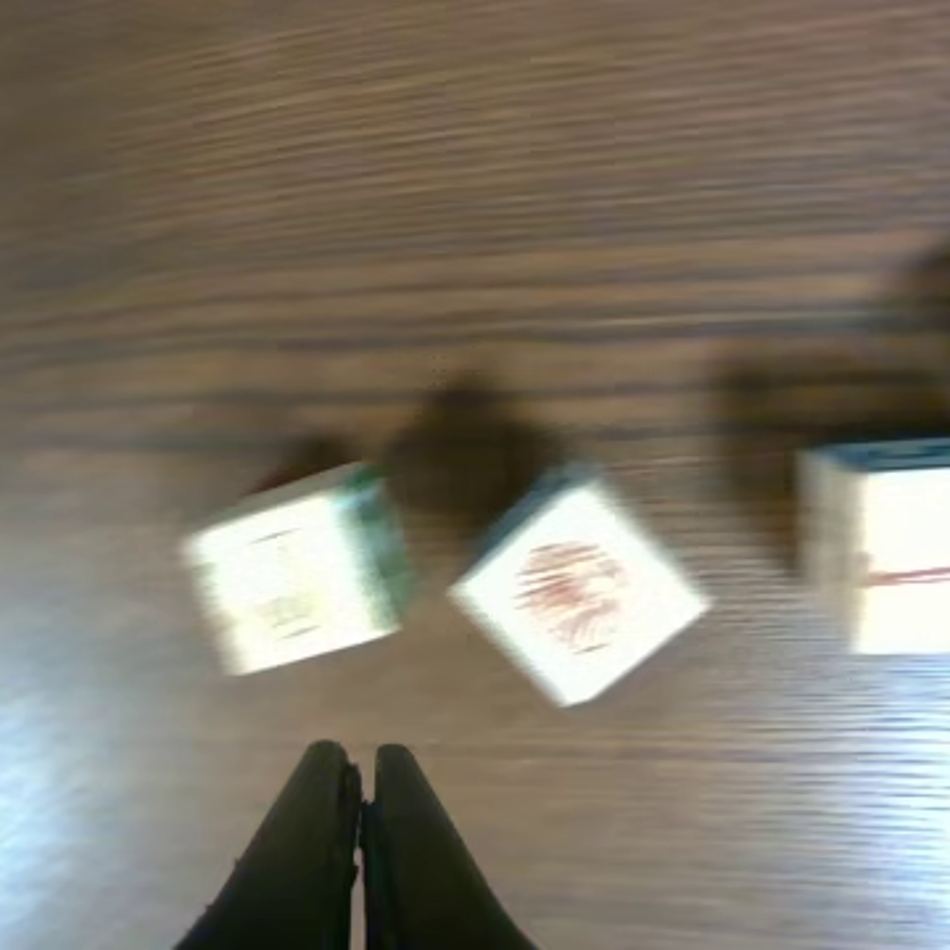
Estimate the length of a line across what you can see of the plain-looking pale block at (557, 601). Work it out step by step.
True size ≈ 3.3 cm
Edge pixels: (503, 650), (643, 526)
Size in pixels = √((643 − 503)² + (650 − 526)²) = 187 px
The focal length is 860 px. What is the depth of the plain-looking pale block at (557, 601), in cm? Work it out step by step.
Depth = focal length × true size / size in pixels = 860 × 3.3 / 187 = 15.2 cm
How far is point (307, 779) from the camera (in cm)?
8.2
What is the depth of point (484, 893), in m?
0.062
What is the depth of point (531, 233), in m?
0.169
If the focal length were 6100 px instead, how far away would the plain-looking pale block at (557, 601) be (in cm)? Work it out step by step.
Depth = focal length × true size / size in pixels = 6100 × 3.3 / 187 = 107.6 cm
